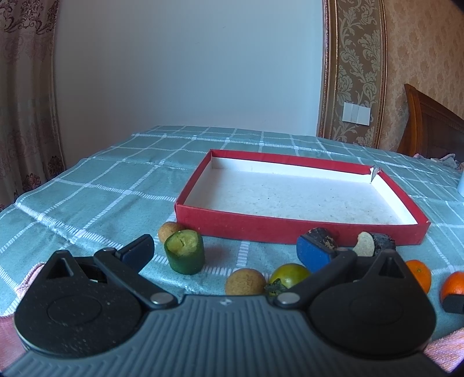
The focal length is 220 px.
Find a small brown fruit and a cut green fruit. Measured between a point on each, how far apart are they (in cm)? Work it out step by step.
Small brown fruit: at (245, 282), depth ~ 14.2 cm
Cut green fruit: at (184, 249), depth ~ 16.6 cm
Difference in the image plane ~ 5.0 cm
Depth difference = 16.6 - 14.2 = 2.4 cm
Distance = sqrt(difference in the image plane**2 + depth difference**2) = sqrt(5.0**2 + 2.4**2) = 5.5 cm
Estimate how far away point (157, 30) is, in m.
0.714
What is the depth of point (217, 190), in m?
0.309
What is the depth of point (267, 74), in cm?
81.3
